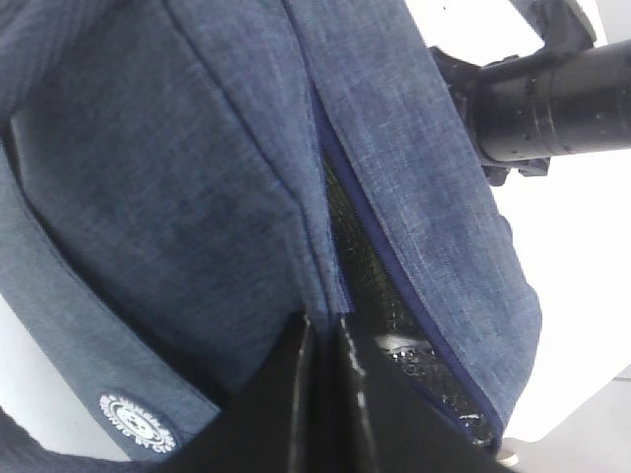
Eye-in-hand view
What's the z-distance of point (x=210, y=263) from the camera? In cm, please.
That's 12 cm.

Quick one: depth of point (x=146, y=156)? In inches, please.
Roughly 4 in from the viewpoint.

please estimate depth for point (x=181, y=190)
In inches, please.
Its depth is about 4 in.

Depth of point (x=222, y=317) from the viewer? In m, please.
Its depth is about 0.13 m.

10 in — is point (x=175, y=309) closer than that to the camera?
Yep.

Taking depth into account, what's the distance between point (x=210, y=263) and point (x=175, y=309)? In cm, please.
It's about 2 cm.

